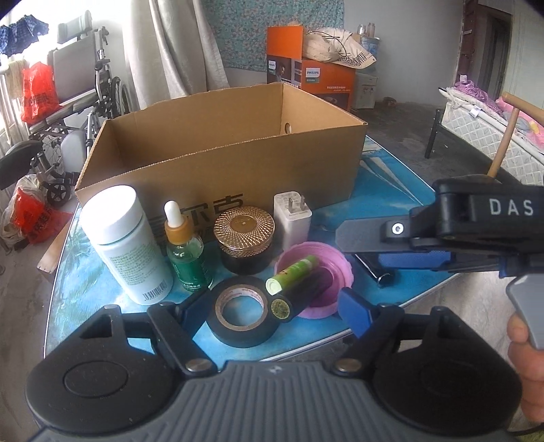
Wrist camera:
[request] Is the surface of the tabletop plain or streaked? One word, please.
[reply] Streaked
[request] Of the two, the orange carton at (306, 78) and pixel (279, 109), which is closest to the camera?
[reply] Pixel (279, 109) is nearer the lens.
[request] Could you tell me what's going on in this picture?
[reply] A tabletop holds a big brown box, with a white cylinder, a green bottle and several round and tube-shaped items in front of it. Dark gripper parts reach in from the bottom and right edges. Behind the table is a cluttered room with curtains and an orange box.
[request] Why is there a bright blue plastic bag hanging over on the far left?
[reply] That bag is red, not blue.
